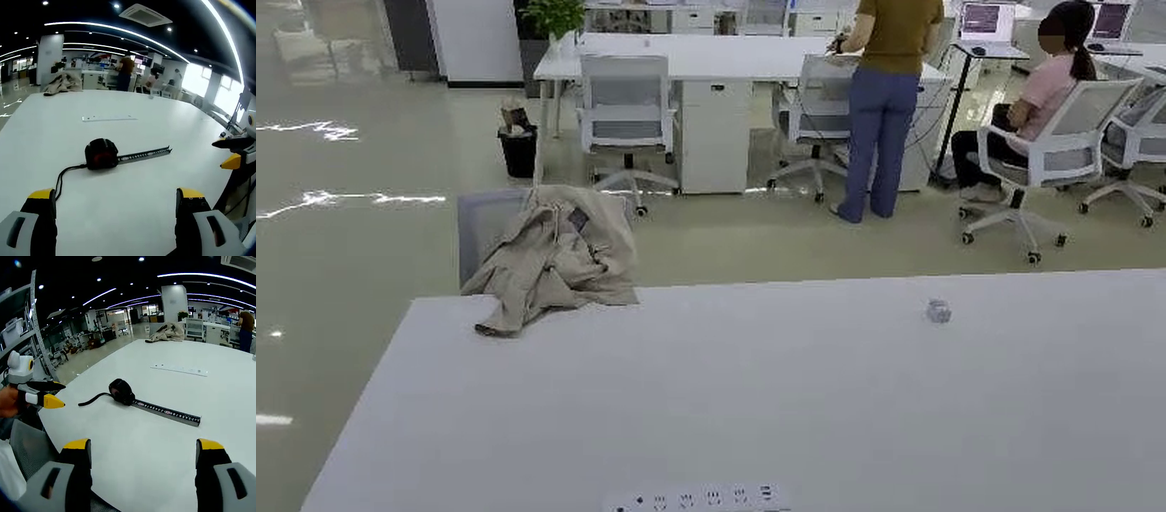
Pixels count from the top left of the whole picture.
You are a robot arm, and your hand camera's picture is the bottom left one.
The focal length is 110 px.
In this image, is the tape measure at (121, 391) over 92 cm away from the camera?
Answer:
no
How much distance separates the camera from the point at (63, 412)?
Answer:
44.9 cm
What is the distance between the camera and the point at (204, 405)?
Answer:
31.0 cm
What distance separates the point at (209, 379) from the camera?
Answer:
40.4 cm
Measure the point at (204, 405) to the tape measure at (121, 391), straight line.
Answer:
28.3 cm
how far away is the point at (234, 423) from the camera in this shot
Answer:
21.2 cm
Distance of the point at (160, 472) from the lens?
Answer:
19.1 cm
